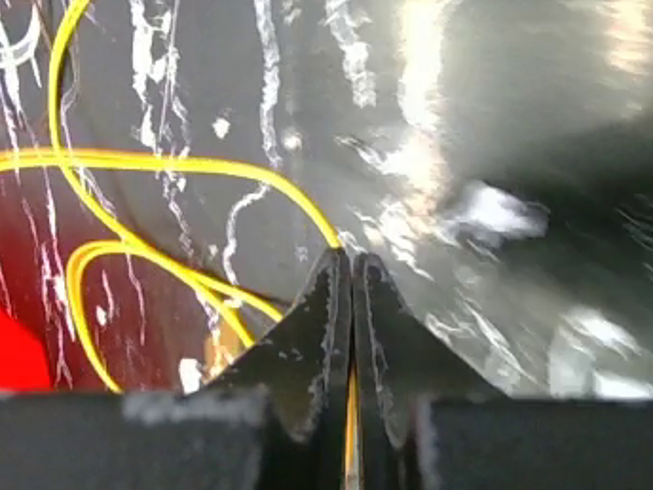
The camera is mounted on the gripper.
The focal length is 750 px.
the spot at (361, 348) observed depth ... 9.9 cm
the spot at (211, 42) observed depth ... 18.9 cm
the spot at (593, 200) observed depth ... 13.0 cm
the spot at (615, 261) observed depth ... 13.1 cm
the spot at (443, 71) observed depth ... 14.2 cm
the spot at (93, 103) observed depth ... 24.1 cm
